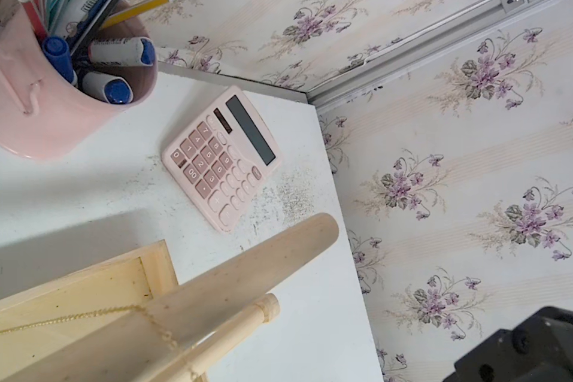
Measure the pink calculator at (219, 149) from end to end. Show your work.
Real size ≈ 11.8 cm
Endpoints: (194, 120), (257, 193)
Apparent size = √((257 − 194)² + (193 − 120)²) = 96 px
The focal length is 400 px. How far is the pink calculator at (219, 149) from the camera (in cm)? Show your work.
Distance = focal length × real size ÷ apparent size = 400 × 11.8 ÷ 96 = 49.2 cm
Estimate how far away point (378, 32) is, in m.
0.639
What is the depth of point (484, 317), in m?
0.697
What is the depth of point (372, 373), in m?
0.711
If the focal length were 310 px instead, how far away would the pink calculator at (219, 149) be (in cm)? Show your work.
Distance = focal length × real size ÷ apparent size = 310 × 11.8 ÷ 96 = 38.1 cm
